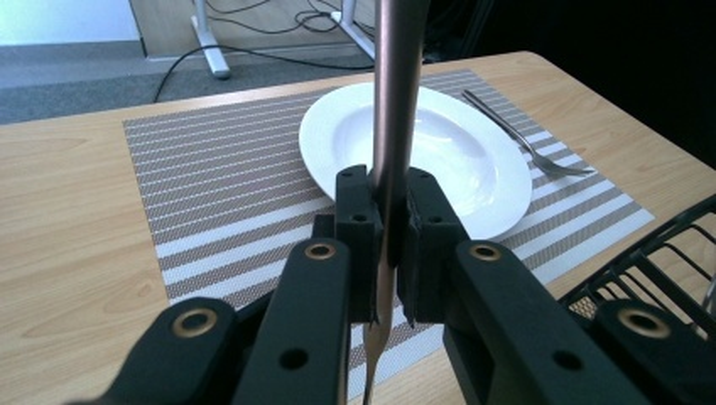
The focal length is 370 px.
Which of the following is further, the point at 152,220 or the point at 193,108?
the point at 193,108

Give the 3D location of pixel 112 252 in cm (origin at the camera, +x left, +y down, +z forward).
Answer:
(16.9, 3.4, 25.1)

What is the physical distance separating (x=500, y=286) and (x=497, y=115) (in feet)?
1.426

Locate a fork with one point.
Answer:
(520, 140)

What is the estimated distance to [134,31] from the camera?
5.073ft

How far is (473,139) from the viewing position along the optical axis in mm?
370

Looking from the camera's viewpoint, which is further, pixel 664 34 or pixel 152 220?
pixel 664 34

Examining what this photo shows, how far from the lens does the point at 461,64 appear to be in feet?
1.777

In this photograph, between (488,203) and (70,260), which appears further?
(488,203)

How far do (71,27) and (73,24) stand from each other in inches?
0.58

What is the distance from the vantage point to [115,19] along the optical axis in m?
1.492

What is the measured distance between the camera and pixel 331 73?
1759mm

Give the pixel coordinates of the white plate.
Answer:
(499, 181)

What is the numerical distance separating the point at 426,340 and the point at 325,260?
201 mm

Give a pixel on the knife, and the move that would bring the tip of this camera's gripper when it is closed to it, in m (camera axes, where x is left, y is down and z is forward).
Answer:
[395,127], offset (-0.004, -0.012, -0.028)

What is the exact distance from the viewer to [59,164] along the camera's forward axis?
29.2cm

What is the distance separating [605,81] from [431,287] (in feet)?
4.398

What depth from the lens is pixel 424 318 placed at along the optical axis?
86 mm

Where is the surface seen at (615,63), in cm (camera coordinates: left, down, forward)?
(-77.1, -41.8, 108.7)

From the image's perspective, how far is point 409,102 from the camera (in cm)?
7.7
